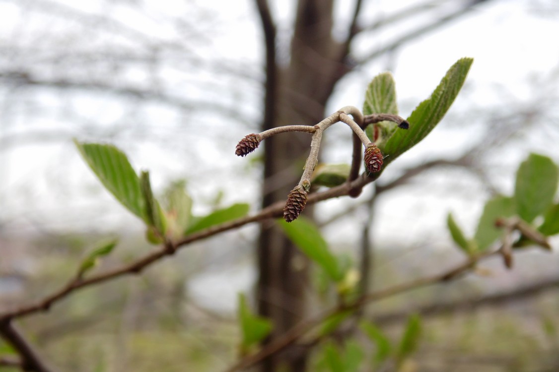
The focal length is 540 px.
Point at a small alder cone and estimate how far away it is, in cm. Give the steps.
Pixel: (294, 204)
Edge pixels: (287, 221), (302, 186)
Span in the image = sqrt((302 - 287)^2 + (221 - 186)^2) = 38 px
Actual span: about 1.0 cm
Distance = focal length * actual span / span in the image = 540 * 1.0 / 38 = 14.2 cm
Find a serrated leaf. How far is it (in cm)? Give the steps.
Pixel: (428, 111)
Edge pixels: (384, 165), (473, 59)
Span in the image = sqrt((473 - 384)^2 + (165 - 59)^2) = 138 px
Actual span: about 4.7 cm
Distance = focal length * actual span / span in the image = 540 * 4.7 / 138 = 18.4 cm
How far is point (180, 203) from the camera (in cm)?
26.3
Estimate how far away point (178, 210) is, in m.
0.263
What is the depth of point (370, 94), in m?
0.199
